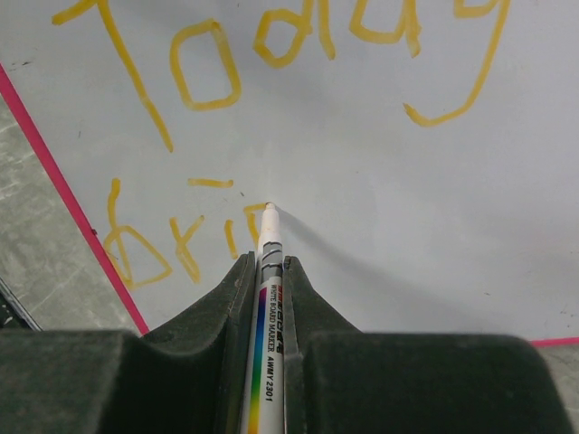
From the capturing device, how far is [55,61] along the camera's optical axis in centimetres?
14.6

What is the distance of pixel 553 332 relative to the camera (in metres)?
0.257

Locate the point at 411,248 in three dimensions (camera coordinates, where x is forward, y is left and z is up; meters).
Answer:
(0.209, -0.064, -0.017)

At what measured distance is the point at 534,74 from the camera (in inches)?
6.00

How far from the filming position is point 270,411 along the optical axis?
0.090 meters

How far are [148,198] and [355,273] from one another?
4.60 inches

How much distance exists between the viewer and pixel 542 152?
0.570 feet

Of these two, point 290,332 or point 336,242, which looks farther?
point 336,242

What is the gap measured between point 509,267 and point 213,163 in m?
0.171

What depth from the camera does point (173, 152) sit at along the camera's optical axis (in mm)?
171

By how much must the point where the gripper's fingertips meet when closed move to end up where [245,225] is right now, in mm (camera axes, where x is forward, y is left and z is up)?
(49, 15, 14)

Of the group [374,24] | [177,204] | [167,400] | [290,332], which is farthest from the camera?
[177,204]

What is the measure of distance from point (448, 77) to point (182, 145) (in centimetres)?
11.2

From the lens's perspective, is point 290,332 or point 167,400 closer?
point 167,400

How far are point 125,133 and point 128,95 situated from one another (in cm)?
1.8

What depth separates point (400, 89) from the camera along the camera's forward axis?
6.11 inches

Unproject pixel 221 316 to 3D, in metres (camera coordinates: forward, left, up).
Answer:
(0.089, 0.016, -0.022)

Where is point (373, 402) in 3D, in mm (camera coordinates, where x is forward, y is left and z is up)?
(30, -6, -14)

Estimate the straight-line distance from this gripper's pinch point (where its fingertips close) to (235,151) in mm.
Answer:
54

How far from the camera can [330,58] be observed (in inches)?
5.80

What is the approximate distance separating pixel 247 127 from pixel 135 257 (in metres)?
0.100

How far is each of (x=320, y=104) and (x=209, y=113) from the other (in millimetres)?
46

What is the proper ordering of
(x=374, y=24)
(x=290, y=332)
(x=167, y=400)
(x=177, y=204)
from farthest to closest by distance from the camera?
1. (x=177, y=204)
2. (x=374, y=24)
3. (x=290, y=332)
4. (x=167, y=400)

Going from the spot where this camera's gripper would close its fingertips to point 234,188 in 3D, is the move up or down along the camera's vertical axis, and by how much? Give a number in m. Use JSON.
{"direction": "up", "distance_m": 0.031}

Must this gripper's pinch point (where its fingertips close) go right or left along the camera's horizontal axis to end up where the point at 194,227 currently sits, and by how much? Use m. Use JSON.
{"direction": "left", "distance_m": 0.041}

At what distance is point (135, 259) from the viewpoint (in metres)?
0.212
